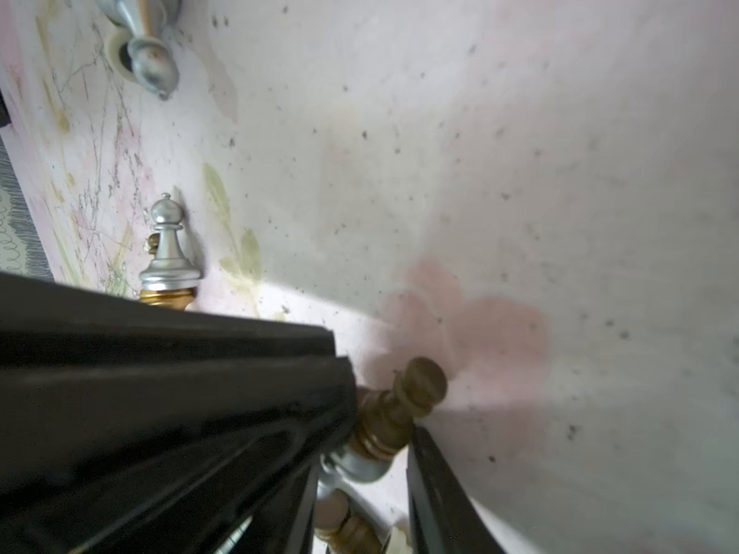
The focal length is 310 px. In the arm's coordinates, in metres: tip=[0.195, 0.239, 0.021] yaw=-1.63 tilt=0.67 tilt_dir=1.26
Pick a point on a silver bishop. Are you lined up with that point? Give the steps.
Silver bishop: at (145, 52)
Spot straight below the gripper: (382, 423)
Offset right in the image ≈ -0.077 m
Offset up in the image ≈ 0.108 m
Image right, in the arm's axes = (cos(yaw), sin(yaw)) = (cos(-1.63), sin(-1.63)) = (-0.059, -0.998)
Image up, in the arm's axes = (-sin(yaw), cos(yaw)) = (0.998, -0.059)
Move = offset right × image right + offset up × image up = -0.077 × (-0.059, -0.998) + 0.108 × (0.998, -0.059) = (0.112, 0.070) m
Target = tip + move = (0.195, 0.239) + (0.112, 0.070) = (0.307, 0.309) m
Distance to move = √(0.112² + 0.070²) = 0.132 m
Lined up (within 0.02 m)? 0.132 ≥ 0.02, so no
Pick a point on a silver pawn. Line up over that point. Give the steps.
Silver pawn: at (166, 239)
Spot straight below the gripper: (382, 423)
Offset right in the image ≈ -0.115 m
Offset up in the image ≈ 0.044 m
Image right, in the arm's axes = (cos(yaw), sin(yaw)) = (cos(-1.63), sin(-1.63)) = (-0.059, -0.998)
Image up, in the arm's axes = (-sin(yaw), cos(yaw)) = (0.998, -0.059)
Move = offset right × image right + offset up × image up = -0.115 × (-0.059, -0.998) + 0.044 × (0.998, -0.059) = (0.051, 0.112) m
Target = tip + move = (0.195, 0.239) + (0.051, 0.112) = (0.246, 0.351) m
Distance to move = √(0.051² + 0.112²) = 0.123 m
Lined up before the move (within 0.02 m)? 0.123 ≥ 0.02, so no
